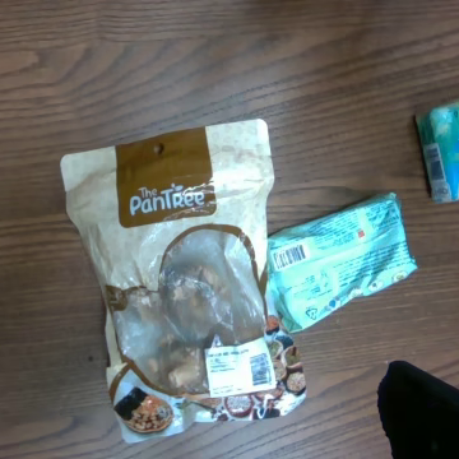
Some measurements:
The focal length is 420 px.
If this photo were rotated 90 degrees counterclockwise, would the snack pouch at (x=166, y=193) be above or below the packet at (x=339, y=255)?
below
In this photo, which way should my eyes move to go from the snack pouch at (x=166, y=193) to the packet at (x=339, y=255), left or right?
right
